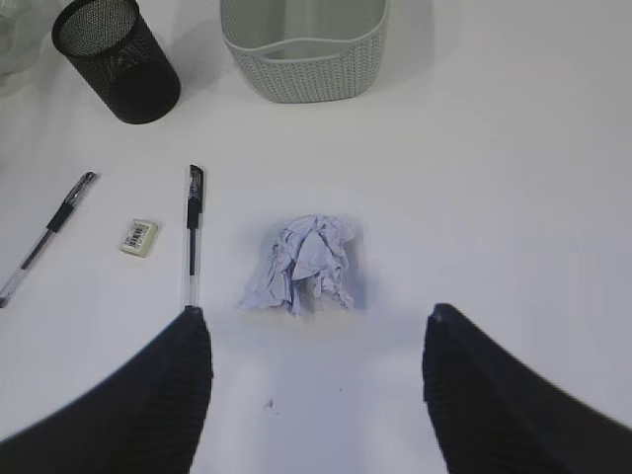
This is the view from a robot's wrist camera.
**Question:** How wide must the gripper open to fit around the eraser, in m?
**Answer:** My estimate is 0.027m.

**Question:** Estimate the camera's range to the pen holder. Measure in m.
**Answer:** 0.439m from the camera.

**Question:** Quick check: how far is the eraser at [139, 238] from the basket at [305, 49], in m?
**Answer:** roughly 0.226m

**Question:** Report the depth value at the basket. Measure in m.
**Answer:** 0.411m, roughly.

